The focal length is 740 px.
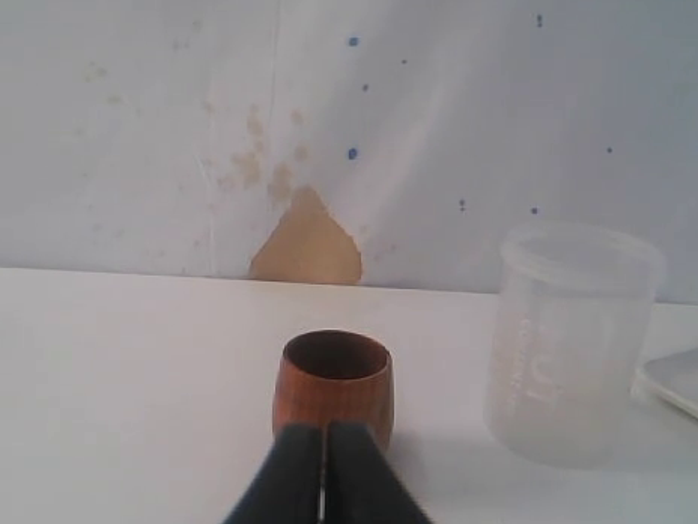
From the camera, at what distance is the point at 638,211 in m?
0.754

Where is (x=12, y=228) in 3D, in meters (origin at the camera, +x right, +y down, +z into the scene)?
(-0.334, -0.034, 0.724)

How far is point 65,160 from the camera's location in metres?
0.702

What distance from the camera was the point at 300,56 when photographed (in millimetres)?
679

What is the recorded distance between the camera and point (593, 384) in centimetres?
47.2

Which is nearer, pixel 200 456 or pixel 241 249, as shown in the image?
pixel 200 456

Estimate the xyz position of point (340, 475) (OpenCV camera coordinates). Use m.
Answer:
(-0.001, 0.028, 0.097)

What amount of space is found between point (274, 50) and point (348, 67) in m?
0.069

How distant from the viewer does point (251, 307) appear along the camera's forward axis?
69.6 cm

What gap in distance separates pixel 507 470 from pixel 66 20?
1.726 ft

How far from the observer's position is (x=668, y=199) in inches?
29.55

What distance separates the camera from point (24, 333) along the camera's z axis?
0.604 meters

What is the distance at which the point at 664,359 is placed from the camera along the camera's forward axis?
0.635 m

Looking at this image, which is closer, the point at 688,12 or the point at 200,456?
the point at 200,456

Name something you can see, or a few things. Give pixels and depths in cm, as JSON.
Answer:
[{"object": "wider frosted cup", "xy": [573, 336], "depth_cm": 45.9}, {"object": "brown wooden cup", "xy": [336, 384], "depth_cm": 41.7}]

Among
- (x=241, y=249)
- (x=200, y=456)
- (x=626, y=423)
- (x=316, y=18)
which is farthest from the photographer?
(x=241, y=249)

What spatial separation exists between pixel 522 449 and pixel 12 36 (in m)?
0.553

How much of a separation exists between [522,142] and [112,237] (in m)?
0.413
